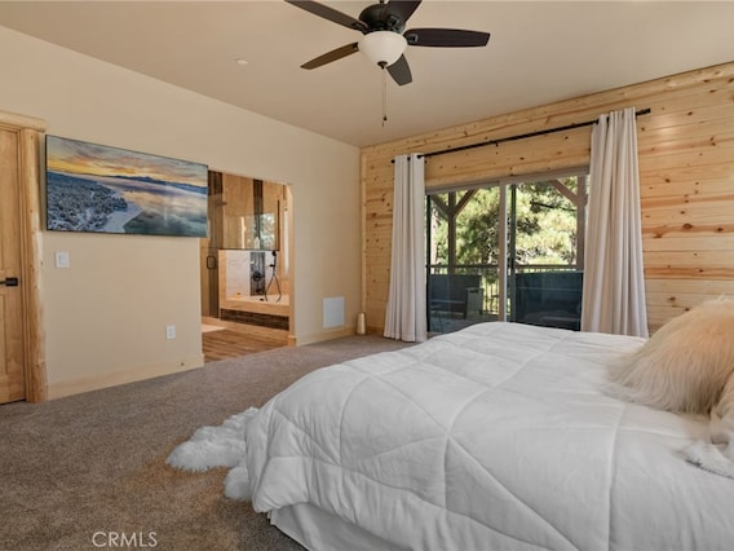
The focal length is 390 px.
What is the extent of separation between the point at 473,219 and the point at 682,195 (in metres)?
2.06

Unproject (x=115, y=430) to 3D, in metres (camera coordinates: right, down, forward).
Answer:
(-1.53, 0.94, 2.43)

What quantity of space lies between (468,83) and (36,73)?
11.2 ft

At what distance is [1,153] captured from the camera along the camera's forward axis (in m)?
2.93

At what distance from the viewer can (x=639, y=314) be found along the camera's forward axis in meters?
3.36

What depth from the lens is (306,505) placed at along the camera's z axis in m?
1.35

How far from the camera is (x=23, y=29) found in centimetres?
284

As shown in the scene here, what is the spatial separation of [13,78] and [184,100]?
1.21 m

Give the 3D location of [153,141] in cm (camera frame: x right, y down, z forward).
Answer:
(-191, -120, 356)

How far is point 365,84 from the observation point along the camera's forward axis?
3.56 metres

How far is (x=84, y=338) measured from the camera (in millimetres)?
3208

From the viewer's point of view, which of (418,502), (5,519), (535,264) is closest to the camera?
(418,502)

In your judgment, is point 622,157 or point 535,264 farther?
point 535,264

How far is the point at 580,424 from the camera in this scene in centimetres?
95

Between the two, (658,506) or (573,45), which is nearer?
(658,506)

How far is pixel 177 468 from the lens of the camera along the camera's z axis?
6.42 ft

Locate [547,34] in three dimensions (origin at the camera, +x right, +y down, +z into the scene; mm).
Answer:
(1299, -1731, 2738)

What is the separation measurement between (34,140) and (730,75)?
18.1 ft

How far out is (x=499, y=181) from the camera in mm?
4425

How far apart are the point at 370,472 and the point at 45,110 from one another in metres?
3.57

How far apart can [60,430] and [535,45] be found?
164 inches

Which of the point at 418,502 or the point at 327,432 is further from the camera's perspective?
the point at 327,432

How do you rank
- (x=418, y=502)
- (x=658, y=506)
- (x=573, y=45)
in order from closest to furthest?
(x=658, y=506) → (x=418, y=502) → (x=573, y=45)
